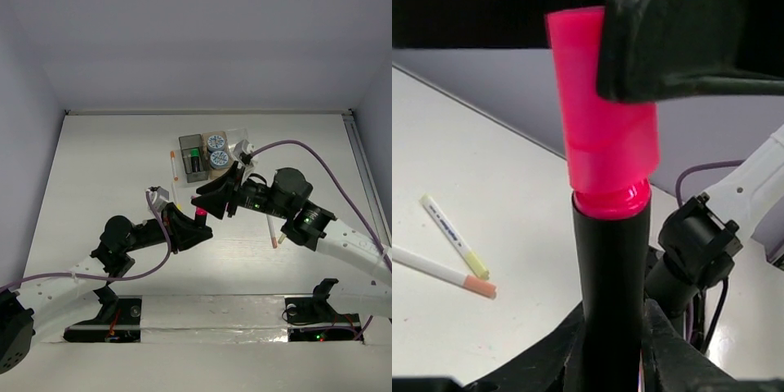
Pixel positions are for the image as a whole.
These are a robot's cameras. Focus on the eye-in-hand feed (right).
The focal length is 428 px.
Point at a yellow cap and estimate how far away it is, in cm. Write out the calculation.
Position in the image: (476, 264)
Endpoints: (467, 255), (487, 278)
Size in the image = √((487 - 467)² + (278 - 255)²) = 30 px
Real size ≈ 3.3 cm
Distance from the camera = focal length · real size / size in the image = 428 · 3.3 / 30 = 47.1 cm
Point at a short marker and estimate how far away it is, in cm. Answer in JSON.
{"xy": [611, 319], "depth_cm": 10.0}
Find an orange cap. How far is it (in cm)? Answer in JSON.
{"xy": [480, 286], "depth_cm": 42.8}
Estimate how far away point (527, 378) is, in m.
0.079
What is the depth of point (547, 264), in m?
0.508
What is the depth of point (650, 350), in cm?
9.6
